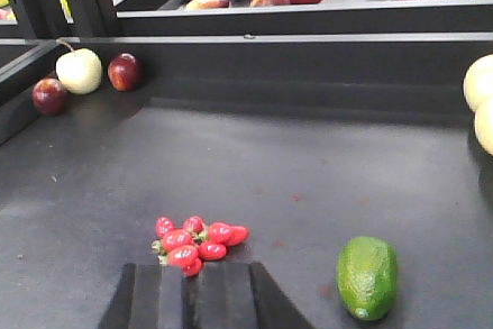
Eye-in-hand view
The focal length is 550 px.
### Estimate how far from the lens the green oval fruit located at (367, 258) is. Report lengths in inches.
18.6 in

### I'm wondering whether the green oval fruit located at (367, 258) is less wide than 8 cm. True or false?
True

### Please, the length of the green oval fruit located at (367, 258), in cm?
7.3 cm

